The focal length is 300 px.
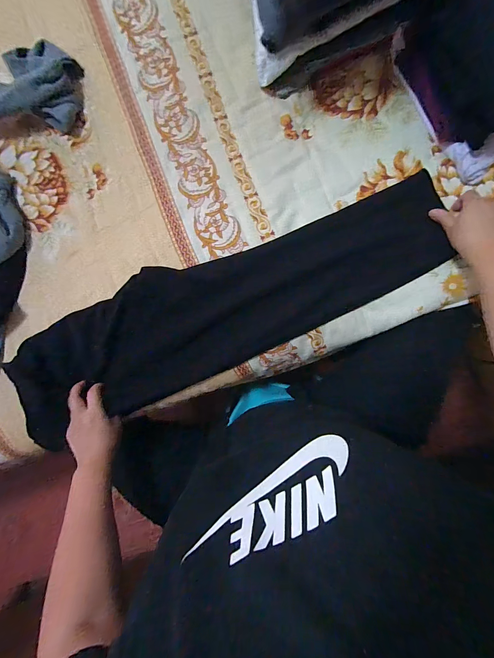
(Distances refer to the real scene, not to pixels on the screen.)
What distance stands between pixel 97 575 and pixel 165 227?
50.7cm

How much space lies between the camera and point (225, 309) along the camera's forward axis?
54.0 centimetres

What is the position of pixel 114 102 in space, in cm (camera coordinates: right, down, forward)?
(-24.1, -41.3, 53.0)

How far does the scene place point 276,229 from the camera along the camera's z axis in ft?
1.664

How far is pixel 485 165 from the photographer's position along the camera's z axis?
471 mm

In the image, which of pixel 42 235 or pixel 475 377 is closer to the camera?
pixel 475 377

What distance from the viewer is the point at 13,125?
555 millimetres

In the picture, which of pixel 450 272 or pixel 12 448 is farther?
pixel 12 448

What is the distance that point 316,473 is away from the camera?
0.253 meters

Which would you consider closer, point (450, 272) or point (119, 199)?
point (450, 272)

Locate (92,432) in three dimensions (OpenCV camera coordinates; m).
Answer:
(-0.243, 0.161, 0.474)

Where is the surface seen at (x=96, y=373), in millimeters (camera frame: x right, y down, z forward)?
(-257, 75, 513)

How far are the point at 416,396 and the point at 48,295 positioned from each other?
0.678 meters

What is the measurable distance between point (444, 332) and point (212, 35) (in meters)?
0.663

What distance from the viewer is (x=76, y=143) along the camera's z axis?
1.810 feet

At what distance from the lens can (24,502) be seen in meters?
1.365

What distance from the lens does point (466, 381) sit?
494mm

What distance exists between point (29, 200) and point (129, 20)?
14.40 inches

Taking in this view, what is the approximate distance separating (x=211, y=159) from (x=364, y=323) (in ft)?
1.295

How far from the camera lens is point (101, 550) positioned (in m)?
0.396

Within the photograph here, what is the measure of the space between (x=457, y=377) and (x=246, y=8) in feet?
2.366
